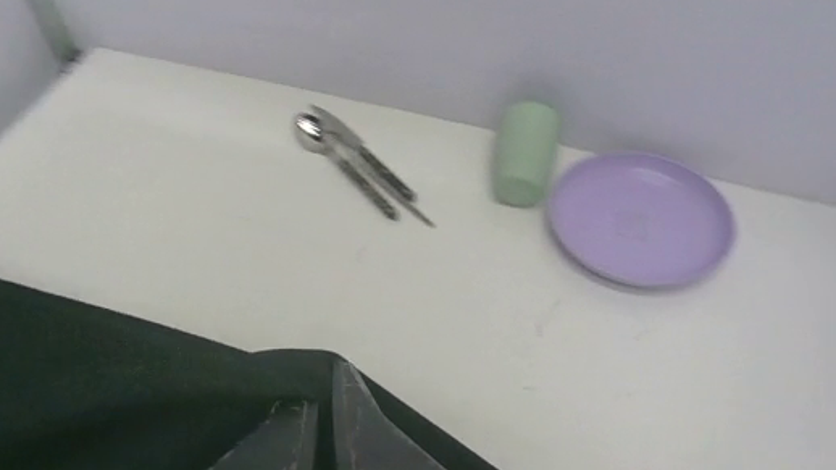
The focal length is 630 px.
Operator: Tell me the width of the round lilac plastic plate at pixel (643,222) in the real world. Use cm. Roughly is fine. Number only.
Robot: 20
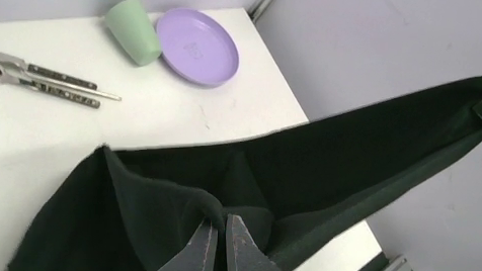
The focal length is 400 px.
Operator: Tell me the width of the green cup at pixel (128,22) in the real world. Use cm. Roughly is fine. Number only.
Robot: 7
